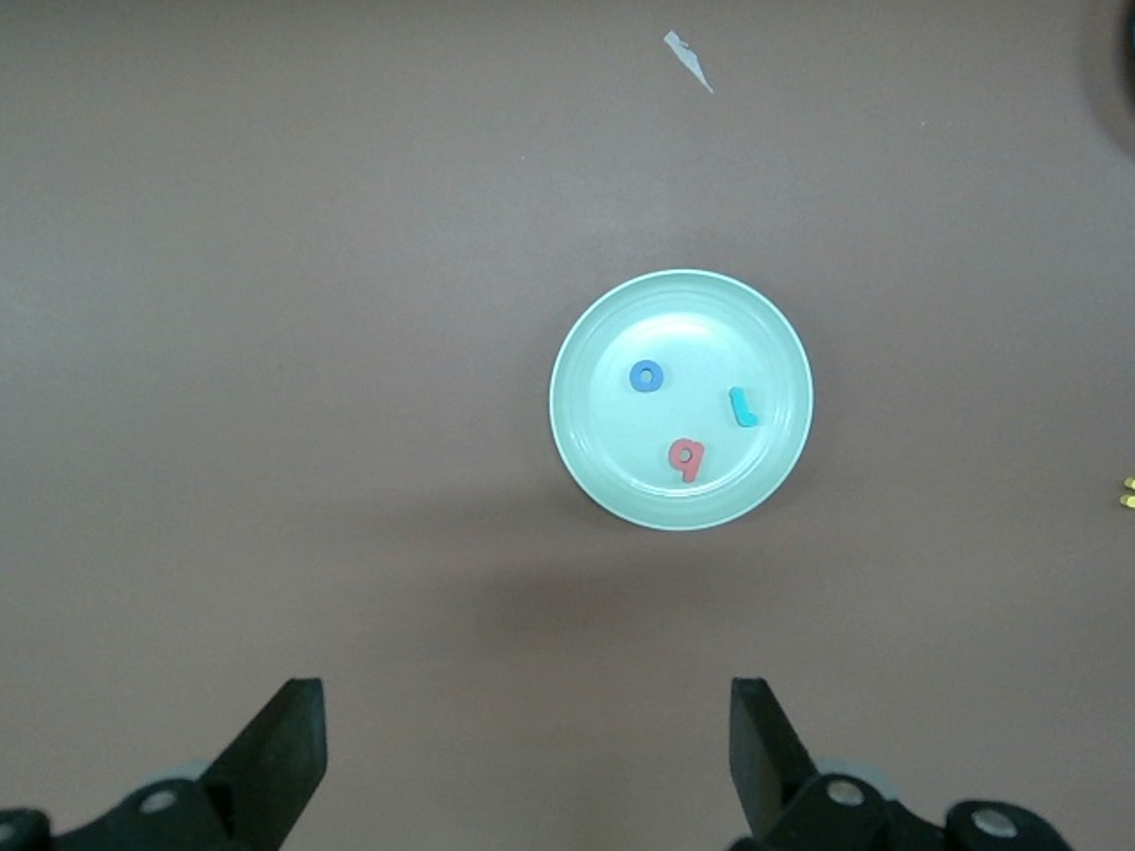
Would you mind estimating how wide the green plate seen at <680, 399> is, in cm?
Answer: 19.6
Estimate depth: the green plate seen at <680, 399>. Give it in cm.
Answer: 53.9
